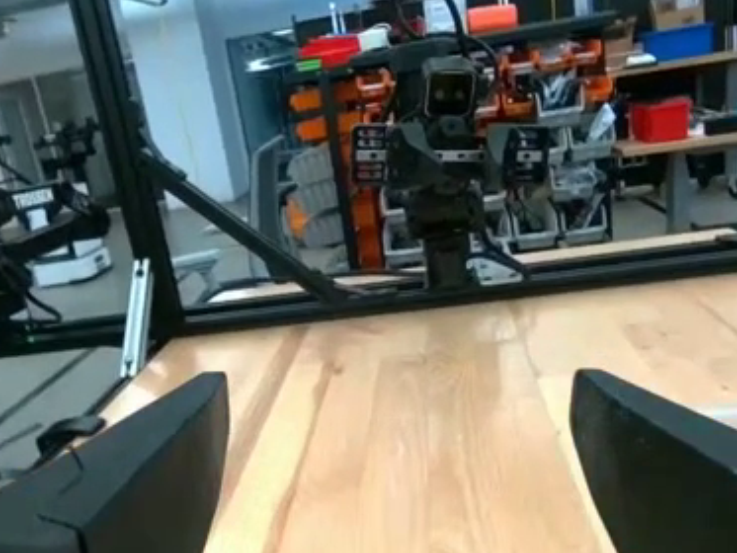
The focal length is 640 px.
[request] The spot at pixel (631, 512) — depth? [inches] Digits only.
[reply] 3.5
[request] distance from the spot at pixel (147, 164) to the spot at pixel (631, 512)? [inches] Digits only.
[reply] 29.6
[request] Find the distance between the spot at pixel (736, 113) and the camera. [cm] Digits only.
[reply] 237.4
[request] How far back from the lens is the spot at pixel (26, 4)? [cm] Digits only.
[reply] 446.0
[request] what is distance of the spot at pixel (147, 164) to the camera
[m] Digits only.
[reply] 0.756
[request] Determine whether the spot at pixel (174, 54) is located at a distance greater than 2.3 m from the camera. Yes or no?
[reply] yes
